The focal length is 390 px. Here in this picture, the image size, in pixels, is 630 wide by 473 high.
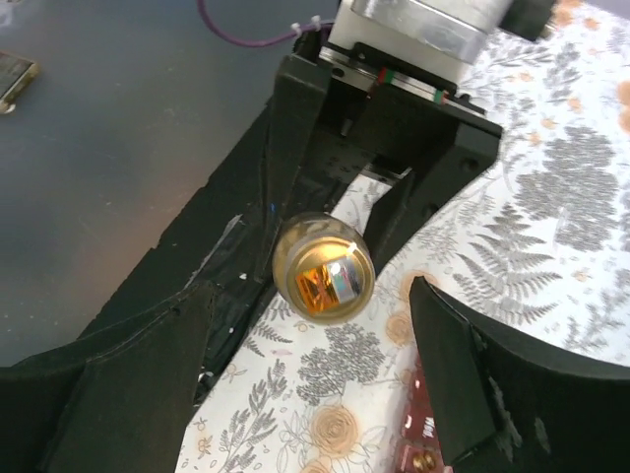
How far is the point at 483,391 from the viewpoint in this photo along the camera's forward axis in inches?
3.25

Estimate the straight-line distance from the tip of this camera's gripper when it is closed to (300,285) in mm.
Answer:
15

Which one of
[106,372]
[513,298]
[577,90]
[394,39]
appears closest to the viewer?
[106,372]

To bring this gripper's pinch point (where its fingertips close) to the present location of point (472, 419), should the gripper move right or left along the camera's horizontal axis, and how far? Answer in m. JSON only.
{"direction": "right", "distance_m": 0.038}

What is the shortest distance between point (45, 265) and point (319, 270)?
1.133 ft

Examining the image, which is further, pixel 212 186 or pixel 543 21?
pixel 212 186

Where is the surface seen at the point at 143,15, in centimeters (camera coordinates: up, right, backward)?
(29.4, -22.4, -49.9)

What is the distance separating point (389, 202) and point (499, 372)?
15.0 cm

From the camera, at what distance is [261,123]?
436 mm

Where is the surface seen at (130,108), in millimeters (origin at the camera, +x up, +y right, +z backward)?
(153, -215, -445)

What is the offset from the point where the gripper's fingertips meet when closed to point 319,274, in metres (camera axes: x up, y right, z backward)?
(0.005, 0.003, -0.013)

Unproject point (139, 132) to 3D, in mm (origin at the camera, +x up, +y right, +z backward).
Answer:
(122, -199, -433)

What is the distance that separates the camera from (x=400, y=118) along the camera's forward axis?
0.174 metres

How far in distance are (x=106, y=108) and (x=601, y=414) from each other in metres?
0.515

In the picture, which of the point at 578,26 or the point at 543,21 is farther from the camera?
the point at 578,26

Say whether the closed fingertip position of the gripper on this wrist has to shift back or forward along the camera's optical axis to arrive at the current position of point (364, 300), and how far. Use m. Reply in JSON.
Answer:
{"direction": "forward", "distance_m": 0.019}

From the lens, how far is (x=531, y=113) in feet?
1.447

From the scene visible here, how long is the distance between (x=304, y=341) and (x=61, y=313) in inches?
9.11

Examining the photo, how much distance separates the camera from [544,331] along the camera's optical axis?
35.5 cm

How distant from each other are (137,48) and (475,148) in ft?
1.555

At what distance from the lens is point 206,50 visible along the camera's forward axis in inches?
18.76

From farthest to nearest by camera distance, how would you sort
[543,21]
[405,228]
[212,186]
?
[212,186]
[405,228]
[543,21]

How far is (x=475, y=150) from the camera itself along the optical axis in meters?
0.161

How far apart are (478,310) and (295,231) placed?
0.802 feet

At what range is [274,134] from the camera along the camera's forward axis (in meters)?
0.177

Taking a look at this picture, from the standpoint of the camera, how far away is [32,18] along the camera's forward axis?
0.497m

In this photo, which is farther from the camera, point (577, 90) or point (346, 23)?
point (577, 90)
